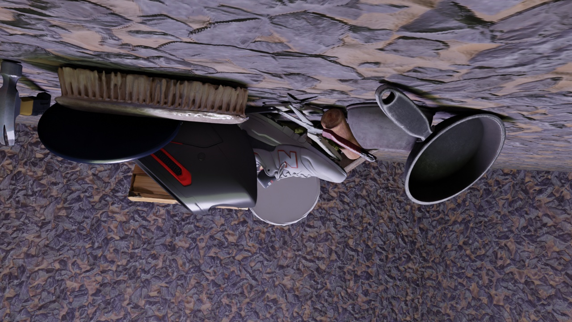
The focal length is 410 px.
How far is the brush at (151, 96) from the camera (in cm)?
58.9
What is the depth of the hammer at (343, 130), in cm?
84.1
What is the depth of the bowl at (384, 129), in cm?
68.8
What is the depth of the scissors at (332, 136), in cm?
73.0
